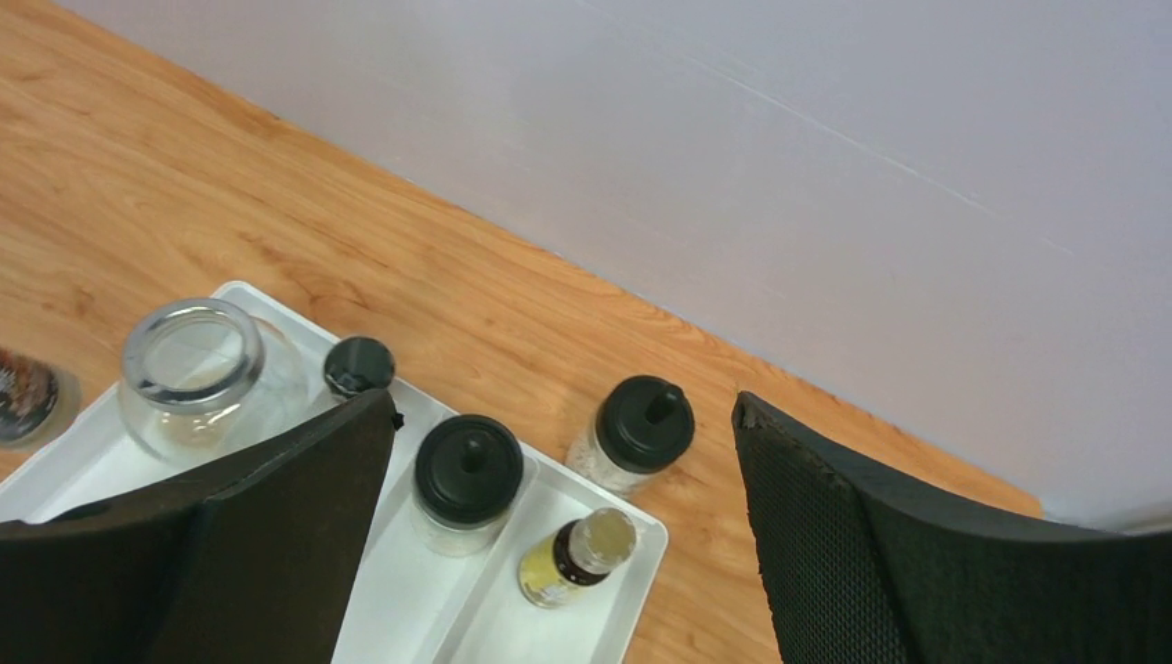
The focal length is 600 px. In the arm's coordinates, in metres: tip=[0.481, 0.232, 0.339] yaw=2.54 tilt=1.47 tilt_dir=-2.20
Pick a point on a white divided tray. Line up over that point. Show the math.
White divided tray: pixel (437, 609)
Where the gripper would land: (455, 610)
Offset right in the image ≈ -0.011 m
Offset up in the image ≈ 0.001 m
Image right, in the arm's axes = (cos(yaw), sin(yaw)) = (cos(2.54), sin(2.54)) = (-0.824, 0.566)
Image up, in the arm's axes = (-sin(yaw), cos(yaw)) = (-0.566, -0.824)
Move = offset right · image right + offset up · image up = -0.011 · (-0.824, 0.566) + 0.001 · (-0.566, -0.824) = (0.008, -0.007) m
Target = tip + move = (0.481, 0.232) + (0.008, -0.007) = (0.489, 0.225) m
Length of the move = √(0.008² + (-0.007)²) = 0.011 m
Lined up before moving (within 0.02 m)? 0.011 < 0.02, so yes
